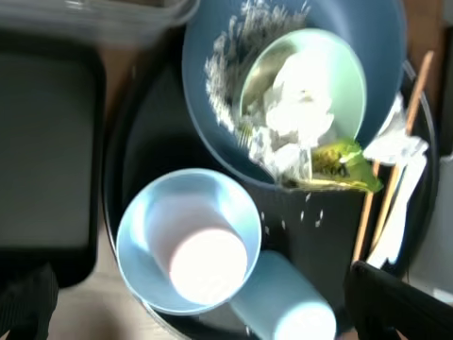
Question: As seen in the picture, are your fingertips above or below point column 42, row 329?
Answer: above

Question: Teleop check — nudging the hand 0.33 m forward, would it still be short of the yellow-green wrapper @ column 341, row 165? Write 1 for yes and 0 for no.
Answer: 0

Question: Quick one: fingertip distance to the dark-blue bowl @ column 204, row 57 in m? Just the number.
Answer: 0.206

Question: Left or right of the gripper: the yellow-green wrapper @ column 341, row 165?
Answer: right

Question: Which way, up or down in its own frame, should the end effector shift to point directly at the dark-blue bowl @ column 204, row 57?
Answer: up

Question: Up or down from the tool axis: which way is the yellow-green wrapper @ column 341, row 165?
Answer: down

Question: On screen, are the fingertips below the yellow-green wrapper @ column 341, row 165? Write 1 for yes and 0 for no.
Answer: 1

